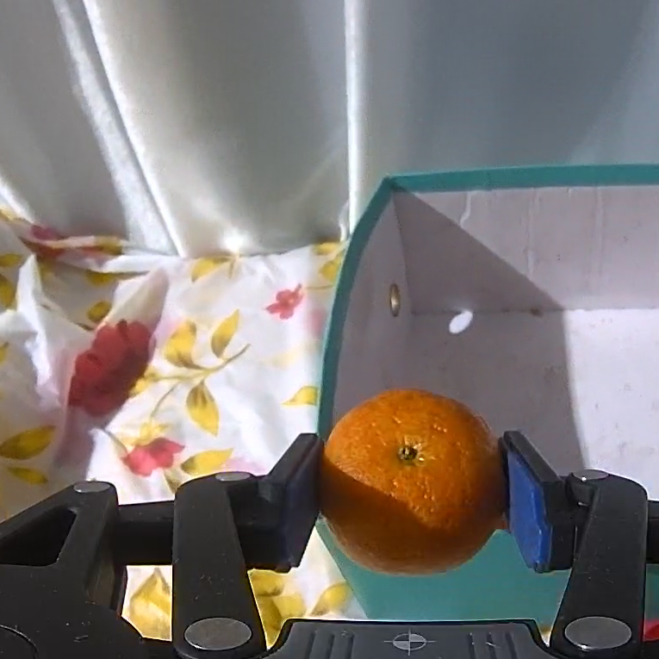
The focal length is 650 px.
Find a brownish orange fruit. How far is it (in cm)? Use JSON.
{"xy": [412, 482], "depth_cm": 12.1}
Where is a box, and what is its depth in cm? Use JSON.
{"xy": [603, 288], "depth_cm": 38.7}
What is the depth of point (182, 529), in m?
0.084
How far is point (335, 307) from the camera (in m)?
0.279
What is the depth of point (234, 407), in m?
0.381
